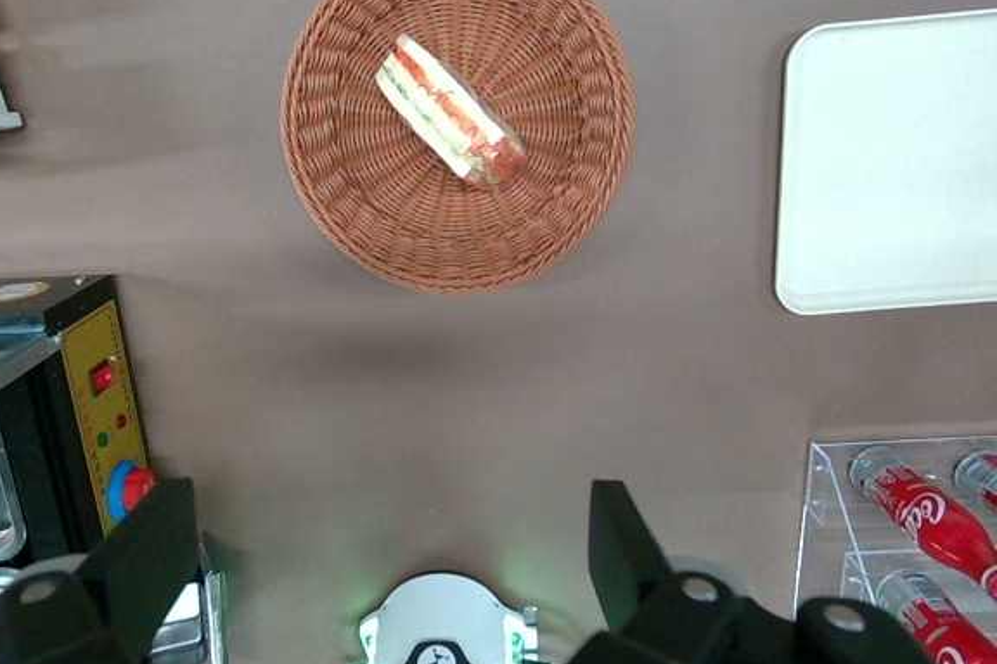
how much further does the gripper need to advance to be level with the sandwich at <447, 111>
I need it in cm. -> approximately 37.0 centimetres
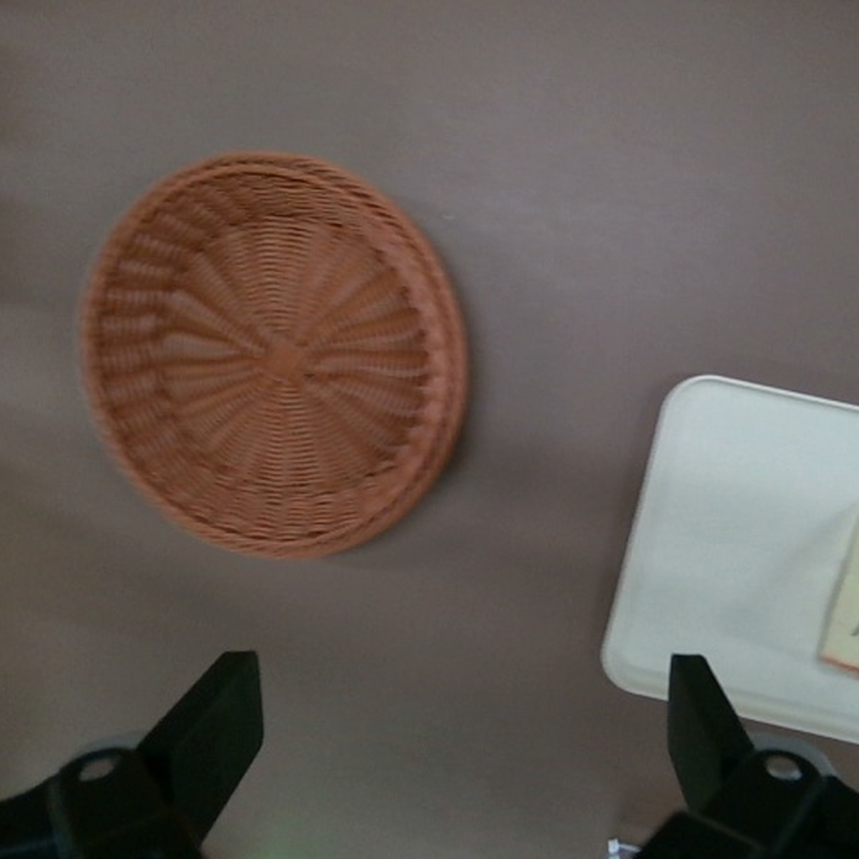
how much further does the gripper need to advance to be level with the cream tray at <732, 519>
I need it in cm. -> approximately 37.2 centimetres
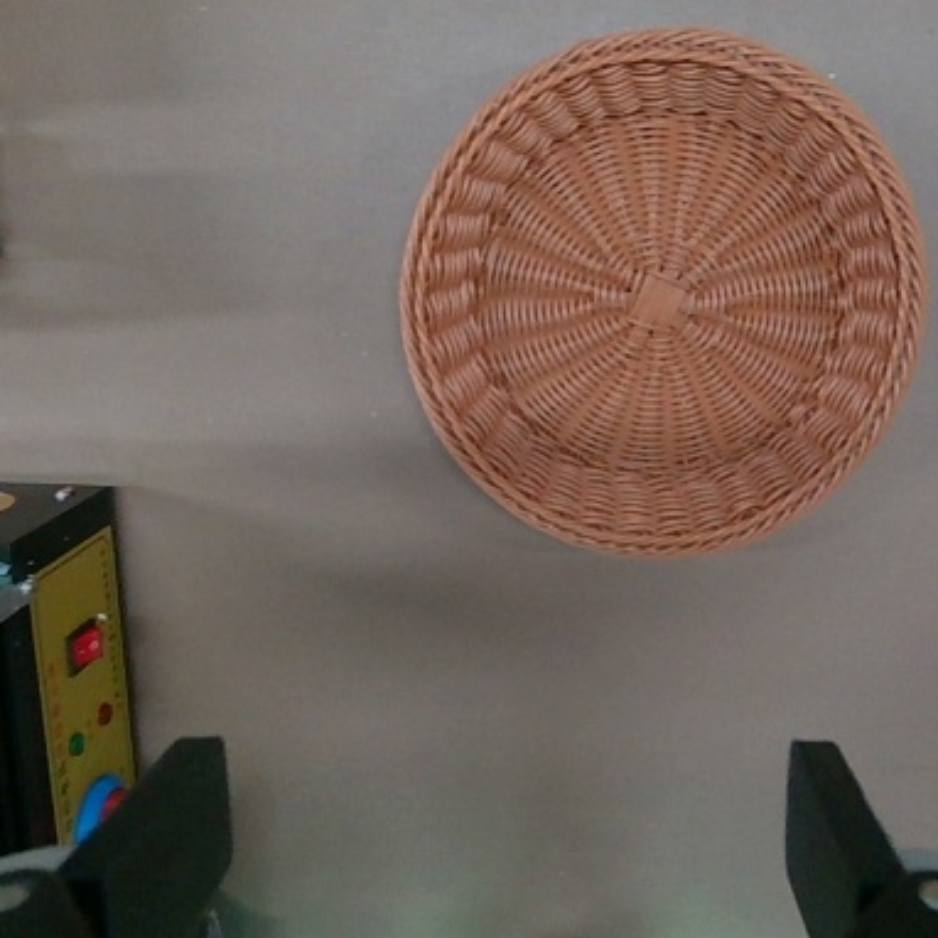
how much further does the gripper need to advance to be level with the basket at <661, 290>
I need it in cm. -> approximately 42.8 centimetres
